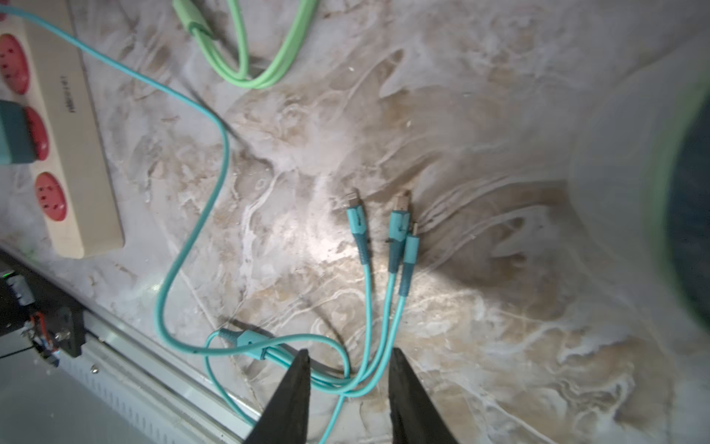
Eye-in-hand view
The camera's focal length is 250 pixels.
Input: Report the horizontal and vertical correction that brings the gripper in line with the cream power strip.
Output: Move 0.217m to the left and 0.021m up.
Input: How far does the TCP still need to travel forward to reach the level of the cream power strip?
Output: Approximately 0.114m.
